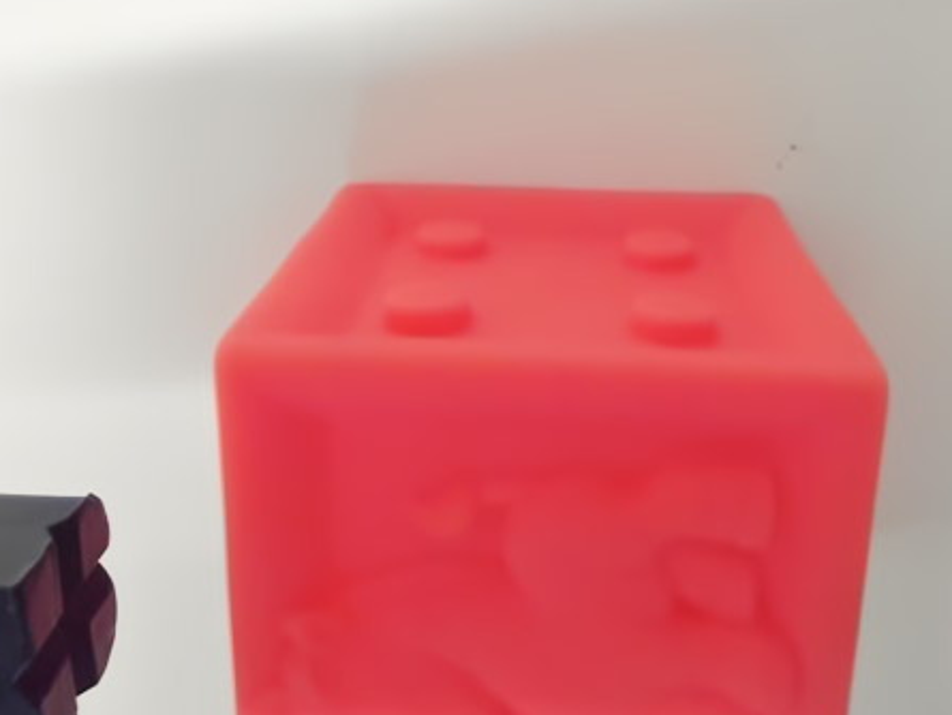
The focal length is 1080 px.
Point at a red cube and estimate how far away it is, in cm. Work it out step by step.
Pixel: (553, 439)
Edges: (225, 470), (876, 470)
Size in pixels = 876 - 225 = 651 px
Real size ≈ 5.4 cm
Distance from the camera = focal length × real size / size in pixels = 1080 × 5.4 / 651 = 9.0 cm
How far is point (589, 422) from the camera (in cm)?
9.0
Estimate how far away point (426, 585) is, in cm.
9.4
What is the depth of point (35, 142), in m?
0.134
